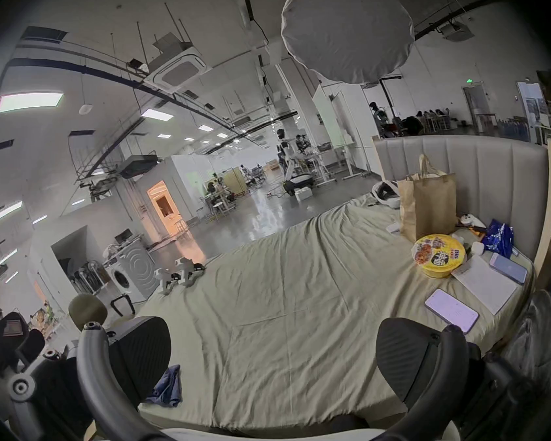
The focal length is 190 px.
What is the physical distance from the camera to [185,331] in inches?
26.03

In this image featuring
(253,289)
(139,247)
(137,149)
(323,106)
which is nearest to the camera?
(253,289)

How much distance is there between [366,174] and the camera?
3.548 m

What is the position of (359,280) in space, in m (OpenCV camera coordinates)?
(0.293, 0.203, 0.583)

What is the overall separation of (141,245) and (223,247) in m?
1.446

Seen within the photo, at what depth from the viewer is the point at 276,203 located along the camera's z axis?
440.5cm

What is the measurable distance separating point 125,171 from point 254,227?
5891mm

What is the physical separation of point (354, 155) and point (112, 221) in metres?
8.415

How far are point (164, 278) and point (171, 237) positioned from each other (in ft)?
20.669

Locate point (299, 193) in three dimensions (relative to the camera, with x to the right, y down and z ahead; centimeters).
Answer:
(47.7, -54.9, 371.3)

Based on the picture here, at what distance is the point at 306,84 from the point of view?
16.734 feet

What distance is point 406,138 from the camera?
782 mm

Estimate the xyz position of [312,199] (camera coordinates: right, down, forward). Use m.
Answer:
(0.718, -0.406, 3.521)

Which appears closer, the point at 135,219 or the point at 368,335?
the point at 368,335

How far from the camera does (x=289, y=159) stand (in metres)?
4.162

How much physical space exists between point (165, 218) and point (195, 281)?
23.576 ft

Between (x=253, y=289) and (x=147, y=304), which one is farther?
(x=147, y=304)

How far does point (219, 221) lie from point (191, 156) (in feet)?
13.044

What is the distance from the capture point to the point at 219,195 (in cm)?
651.3

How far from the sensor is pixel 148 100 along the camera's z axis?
3.574m

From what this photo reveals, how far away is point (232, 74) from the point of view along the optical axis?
18.480 ft

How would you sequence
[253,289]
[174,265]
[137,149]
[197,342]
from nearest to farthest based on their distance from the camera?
[197,342]
[253,289]
[174,265]
[137,149]

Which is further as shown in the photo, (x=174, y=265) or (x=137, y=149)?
(x=137, y=149)
